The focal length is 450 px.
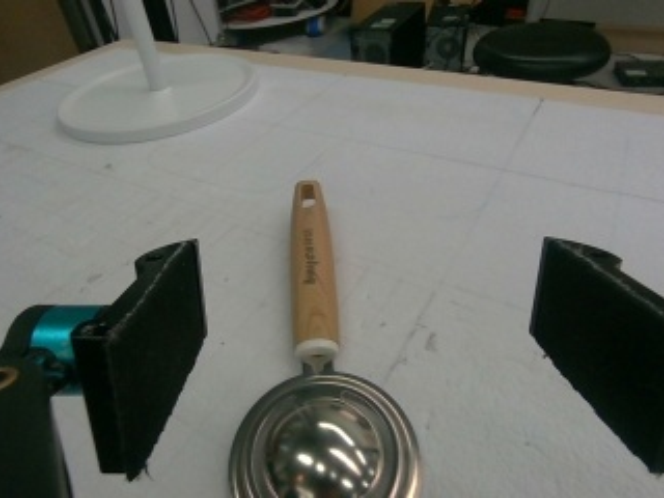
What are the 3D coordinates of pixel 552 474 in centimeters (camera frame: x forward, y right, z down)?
(16.8, 8.2, 8.3)

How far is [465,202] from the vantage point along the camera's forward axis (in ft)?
0.98

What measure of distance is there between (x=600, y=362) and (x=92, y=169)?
1.299 ft

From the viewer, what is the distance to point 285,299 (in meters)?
0.24

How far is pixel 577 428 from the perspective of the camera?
0.18 metres

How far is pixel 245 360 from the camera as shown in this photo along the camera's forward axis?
21.5cm

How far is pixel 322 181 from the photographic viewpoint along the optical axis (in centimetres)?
33.0

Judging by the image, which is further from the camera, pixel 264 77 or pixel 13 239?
pixel 264 77

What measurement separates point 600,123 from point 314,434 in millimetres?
335

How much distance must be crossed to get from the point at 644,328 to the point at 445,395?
0.13m

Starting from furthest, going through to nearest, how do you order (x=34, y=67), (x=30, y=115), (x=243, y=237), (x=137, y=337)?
(x=34, y=67) → (x=30, y=115) → (x=243, y=237) → (x=137, y=337)

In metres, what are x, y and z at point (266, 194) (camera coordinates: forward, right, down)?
(0.323, -0.047, -0.039)

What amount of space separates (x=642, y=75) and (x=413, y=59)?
0.92m

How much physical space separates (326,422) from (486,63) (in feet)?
3.74

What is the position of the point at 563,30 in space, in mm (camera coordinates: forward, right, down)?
(1175, 599, -568)

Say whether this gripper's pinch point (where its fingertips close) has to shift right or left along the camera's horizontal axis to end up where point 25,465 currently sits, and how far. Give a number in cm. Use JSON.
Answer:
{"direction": "left", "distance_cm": 3.7}

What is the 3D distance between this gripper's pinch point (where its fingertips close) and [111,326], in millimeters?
61

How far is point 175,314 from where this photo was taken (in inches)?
3.29

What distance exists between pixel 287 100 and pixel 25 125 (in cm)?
27.7

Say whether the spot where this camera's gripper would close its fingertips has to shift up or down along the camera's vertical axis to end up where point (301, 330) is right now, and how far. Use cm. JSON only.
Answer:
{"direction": "down", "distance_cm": 3.1}

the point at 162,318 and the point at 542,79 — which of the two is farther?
the point at 542,79

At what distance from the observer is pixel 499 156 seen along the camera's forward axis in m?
0.34

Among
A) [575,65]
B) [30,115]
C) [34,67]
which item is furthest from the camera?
[34,67]

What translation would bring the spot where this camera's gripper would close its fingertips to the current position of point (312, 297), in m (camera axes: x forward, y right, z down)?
(0.102, -0.016, 0.017)

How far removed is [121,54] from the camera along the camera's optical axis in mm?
641

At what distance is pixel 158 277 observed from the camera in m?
0.08

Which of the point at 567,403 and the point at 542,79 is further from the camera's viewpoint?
the point at 542,79
